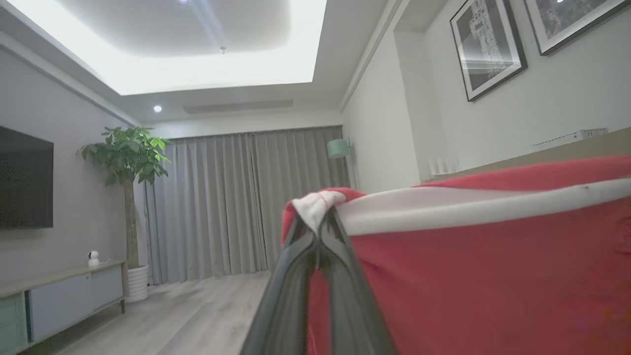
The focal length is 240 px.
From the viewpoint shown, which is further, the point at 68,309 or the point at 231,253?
the point at 231,253

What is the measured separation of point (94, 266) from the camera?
6.440 ft

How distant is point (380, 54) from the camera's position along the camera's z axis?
7.364 ft

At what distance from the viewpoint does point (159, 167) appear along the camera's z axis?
9.098ft

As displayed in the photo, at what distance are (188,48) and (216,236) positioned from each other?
7.521ft

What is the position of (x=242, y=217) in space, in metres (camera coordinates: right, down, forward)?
(-1.036, 0.408, 3.440)

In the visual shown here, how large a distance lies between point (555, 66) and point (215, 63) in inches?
108.71

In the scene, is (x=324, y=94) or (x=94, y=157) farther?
(x=324, y=94)

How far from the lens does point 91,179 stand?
2.403 meters

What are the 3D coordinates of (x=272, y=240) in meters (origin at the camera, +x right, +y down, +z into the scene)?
(-0.608, 0.739, 3.446)

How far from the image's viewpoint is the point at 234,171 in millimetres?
3519

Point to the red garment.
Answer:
(493,280)

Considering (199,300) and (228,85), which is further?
(228,85)

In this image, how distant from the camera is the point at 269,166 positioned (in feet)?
11.805

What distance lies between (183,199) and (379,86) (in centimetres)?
291.3

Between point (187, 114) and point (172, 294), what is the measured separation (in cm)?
239.5

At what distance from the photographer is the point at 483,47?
1383 millimetres

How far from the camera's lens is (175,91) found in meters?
2.850
